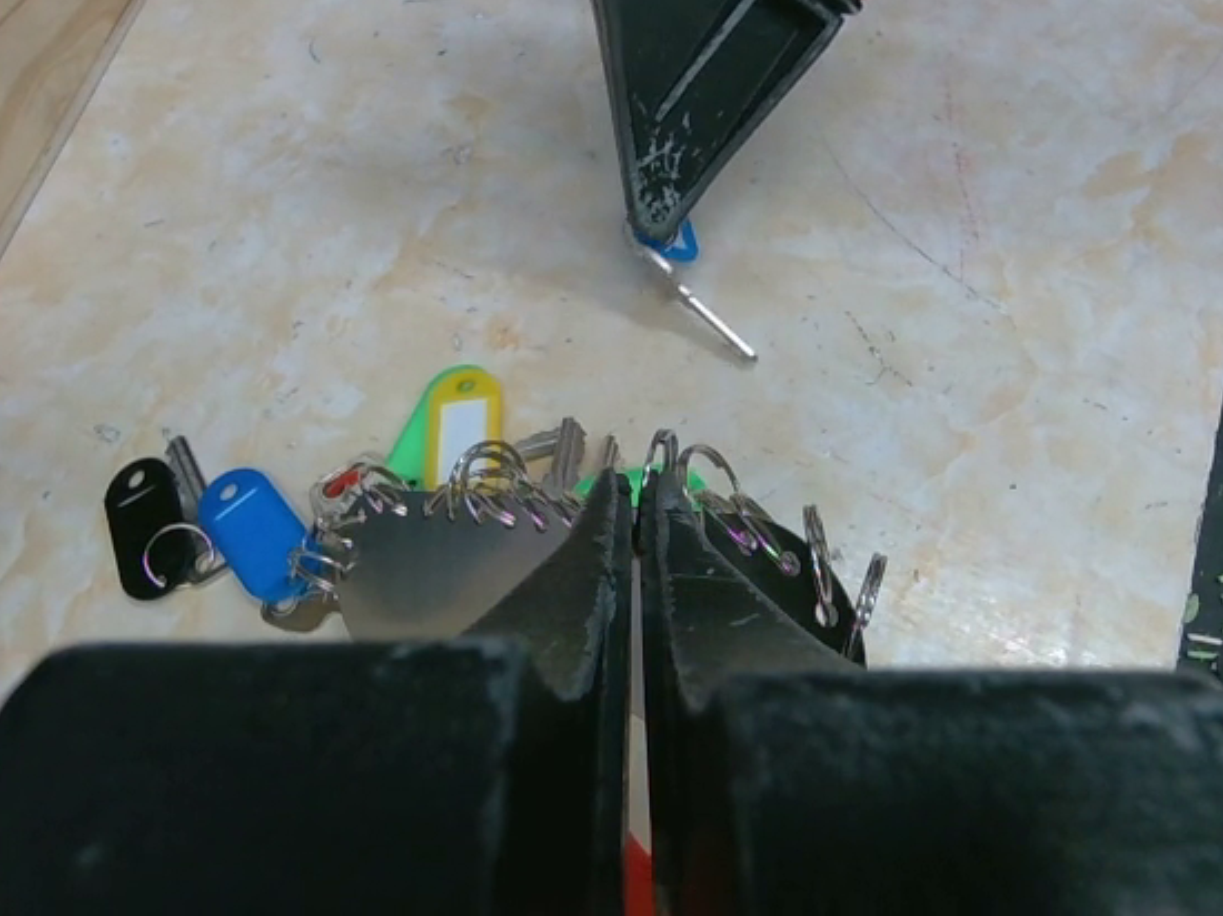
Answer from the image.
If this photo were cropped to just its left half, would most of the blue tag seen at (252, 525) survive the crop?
yes
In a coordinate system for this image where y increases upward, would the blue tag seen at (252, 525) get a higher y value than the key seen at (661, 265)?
no
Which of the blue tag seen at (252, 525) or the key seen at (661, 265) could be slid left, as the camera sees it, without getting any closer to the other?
the blue tag
